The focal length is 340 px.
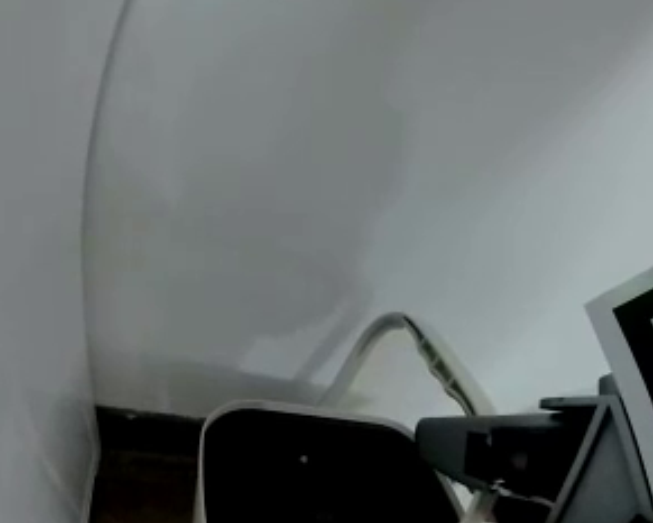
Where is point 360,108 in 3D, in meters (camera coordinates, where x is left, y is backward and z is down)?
(-0.017, -0.202, -0.089)

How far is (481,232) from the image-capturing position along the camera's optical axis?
25.9 cm

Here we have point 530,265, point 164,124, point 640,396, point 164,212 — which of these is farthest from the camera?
point 530,265

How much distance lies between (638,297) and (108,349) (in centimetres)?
36.5

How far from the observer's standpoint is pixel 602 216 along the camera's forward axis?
0.252m

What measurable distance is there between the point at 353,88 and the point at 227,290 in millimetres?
167

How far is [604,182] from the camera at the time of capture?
23.4 cm

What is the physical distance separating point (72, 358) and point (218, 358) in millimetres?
127

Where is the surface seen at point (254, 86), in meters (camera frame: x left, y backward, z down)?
(0.040, -0.190, -0.096)

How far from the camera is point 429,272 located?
279 mm

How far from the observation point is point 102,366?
0.300m

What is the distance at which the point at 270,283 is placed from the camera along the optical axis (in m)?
0.271

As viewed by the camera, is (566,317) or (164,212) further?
(566,317)

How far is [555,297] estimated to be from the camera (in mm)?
310

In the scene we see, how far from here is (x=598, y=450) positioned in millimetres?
66

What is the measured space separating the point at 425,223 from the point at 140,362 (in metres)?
0.283

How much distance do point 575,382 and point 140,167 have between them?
603 millimetres

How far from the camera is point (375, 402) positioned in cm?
39.7

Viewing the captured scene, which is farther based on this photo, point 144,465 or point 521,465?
point 144,465

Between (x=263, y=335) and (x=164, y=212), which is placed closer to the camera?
(x=164, y=212)

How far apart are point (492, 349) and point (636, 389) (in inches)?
12.69

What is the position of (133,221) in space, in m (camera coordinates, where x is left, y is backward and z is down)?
(0.127, -0.225, -0.032)

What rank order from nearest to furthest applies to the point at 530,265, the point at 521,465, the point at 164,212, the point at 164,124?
the point at 521,465 < the point at 164,124 < the point at 164,212 < the point at 530,265
